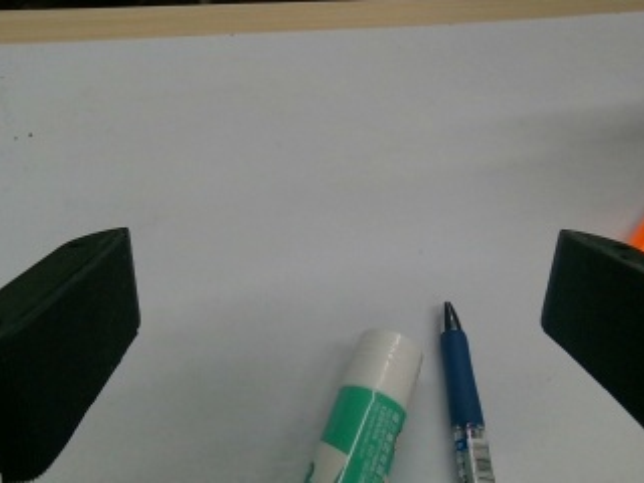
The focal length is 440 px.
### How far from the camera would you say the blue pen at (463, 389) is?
About 172 mm

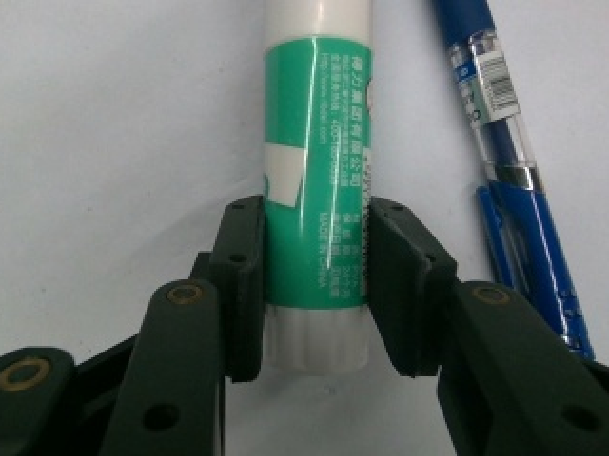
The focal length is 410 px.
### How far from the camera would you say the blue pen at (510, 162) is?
About 104 mm

